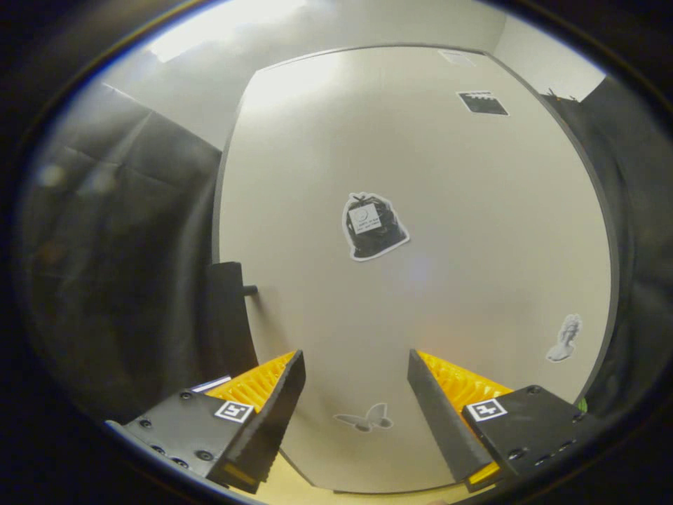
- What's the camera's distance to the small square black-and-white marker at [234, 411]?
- 6.1 cm
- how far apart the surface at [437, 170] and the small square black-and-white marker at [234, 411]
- 20.5 cm
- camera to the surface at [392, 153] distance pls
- 16.6 cm
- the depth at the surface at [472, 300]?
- 13.0 cm
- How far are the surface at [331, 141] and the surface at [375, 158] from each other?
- 5.0 cm
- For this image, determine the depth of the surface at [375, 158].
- 17.1 cm
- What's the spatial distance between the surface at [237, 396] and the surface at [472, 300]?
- 15.2 cm
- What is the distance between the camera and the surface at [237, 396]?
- 7.9 cm
